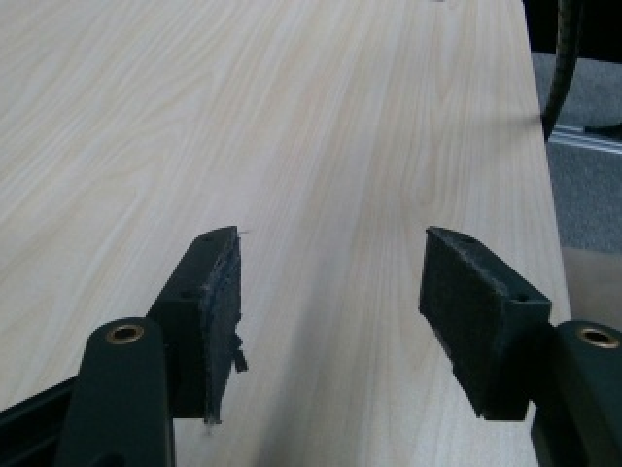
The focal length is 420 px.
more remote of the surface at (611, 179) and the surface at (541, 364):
the surface at (611, 179)
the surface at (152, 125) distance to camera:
27.6 centimetres
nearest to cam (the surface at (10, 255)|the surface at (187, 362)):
the surface at (187, 362)
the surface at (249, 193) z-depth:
24.1 centimetres
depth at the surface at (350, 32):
35.8 centimetres
